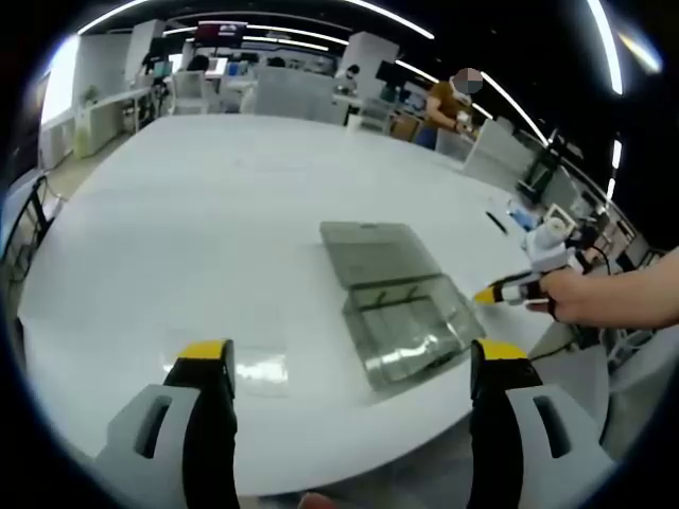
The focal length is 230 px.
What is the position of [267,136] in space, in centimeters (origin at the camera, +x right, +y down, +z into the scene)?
(-28.1, -37.8, 67.4)

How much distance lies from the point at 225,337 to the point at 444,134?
164.7 centimetres

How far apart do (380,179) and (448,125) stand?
115.0 centimetres

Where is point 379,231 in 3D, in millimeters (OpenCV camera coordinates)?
(49, -24, 371)

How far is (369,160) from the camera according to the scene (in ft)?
2.40

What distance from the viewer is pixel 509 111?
10.787ft

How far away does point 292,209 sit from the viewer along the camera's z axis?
400 millimetres

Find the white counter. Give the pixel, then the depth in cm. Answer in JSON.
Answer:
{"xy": [212, 212], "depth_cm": 33.1}

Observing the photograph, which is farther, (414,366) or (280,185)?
(280,185)

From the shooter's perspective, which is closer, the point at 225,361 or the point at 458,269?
the point at 225,361

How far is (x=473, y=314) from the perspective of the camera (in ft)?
0.88

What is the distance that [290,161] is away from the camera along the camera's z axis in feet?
1.81

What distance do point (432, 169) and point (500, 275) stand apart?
637 mm

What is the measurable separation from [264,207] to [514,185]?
1767mm

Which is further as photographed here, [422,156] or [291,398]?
[422,156]

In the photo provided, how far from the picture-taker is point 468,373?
244 mm

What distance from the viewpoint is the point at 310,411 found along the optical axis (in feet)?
0.57

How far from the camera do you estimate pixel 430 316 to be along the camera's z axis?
30.7cm
